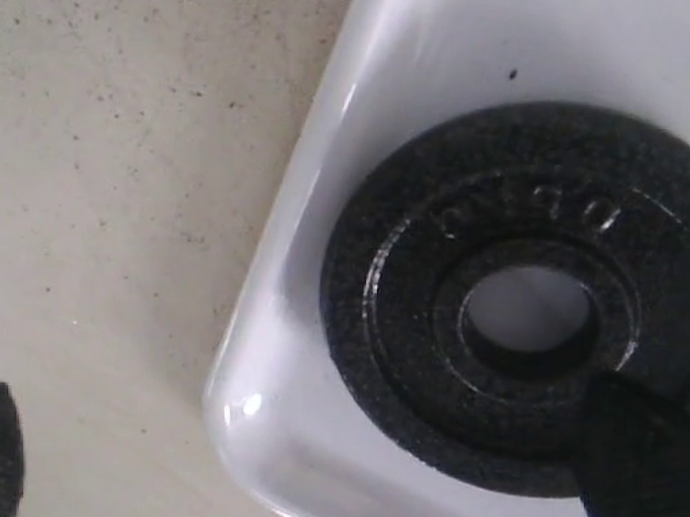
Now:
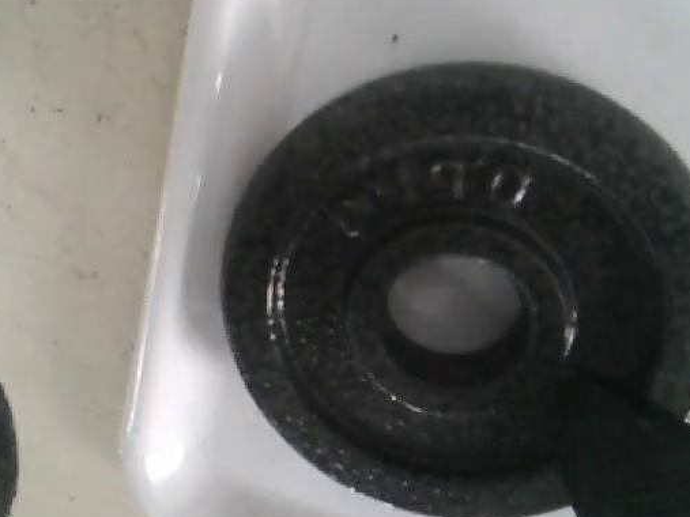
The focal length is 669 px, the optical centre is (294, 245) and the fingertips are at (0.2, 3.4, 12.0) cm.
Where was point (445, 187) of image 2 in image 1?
[543, 207]
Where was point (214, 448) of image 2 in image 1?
[284, 403]
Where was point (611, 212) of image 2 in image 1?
[686, 248]
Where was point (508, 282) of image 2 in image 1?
[584, 295]
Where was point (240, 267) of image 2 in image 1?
[346, 252]
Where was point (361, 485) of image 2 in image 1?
[421, 452]
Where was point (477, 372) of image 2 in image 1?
[541, 369]
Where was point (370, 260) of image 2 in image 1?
[464, 261]
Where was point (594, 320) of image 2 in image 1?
[654, 337]
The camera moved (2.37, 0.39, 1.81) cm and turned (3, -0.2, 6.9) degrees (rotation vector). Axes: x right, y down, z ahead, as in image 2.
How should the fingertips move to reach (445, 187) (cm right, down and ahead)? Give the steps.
Same point in image 1: (543, 207)
Lens distortion: small
With the camera's turn undone = (543, 207) rotated by (-3, 0.2, -6.9) degrees = (541, 212)
Parallax in x = 541 − 445 = 96 px
Pixels from centre = 541 − 294 = 247 px
Depth = (focal length × move right − pixels from centre × move ahead) ÷ parallax = (669 × 2.37 − 247 × 1.81) ÷ 96 = (1585.53 − 447.07) ÷ 96 = 1138.46 ÷ 96 = 11.9 cm
Right of the camera = (x − centre x) × depth ÷ focal length = (445 − 294) × 11.9 ÷ 669 = 2.7 cm
Down from the camera = (y − centre y) × depth ÷ focal length = (187 − 245) × 11.9 ÷ 669 = -1.0 cm
Offset = (right, down, depth) − fingertips = (2.7, -1.0, 11.9) − (0.2, 3.4, 12.0) = (2.5, -4.4, -0.1) cm
Would closing now pinch that exact spot? no
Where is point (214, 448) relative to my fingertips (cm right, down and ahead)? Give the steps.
Same point in image 1: (284, 403)
Lens distortion: small
With the camera's turn undone = (284, 403) rotated by (-3, 0.2, -6.9) degrees = (308, 440)
Parallax in x = 308 − 214 = 94 px
Pixels from centre = 308 − 294 = 14 px
Depth = (focal length × move right − pixels from centre × move ahead) ÷ parallax = (669 × 2.37 − 14 × 1.81) ÷ 94 = (1585.53 − 25.34) ÷ 94 = 1560.19 ÷ 94 = 16.6 cm
Right of the camera = (x − centre x) × depth ÷ focal length = (214 − 294) × 16.6 ÷ 669 = -2.0 cm
Down from the camera = (y − centre y) × depth ÷ focal length = (448 − 245) × 16.6 ÷ 669 = 5.0 cm
Offset = (right, down, depth) − fingertips = (-2.0, 5.0, 16.6) − (0.2, 3.4, 12.0) = (-2.2, 1.6, 4.6) cm
Would closing now pinch that exact spot? no
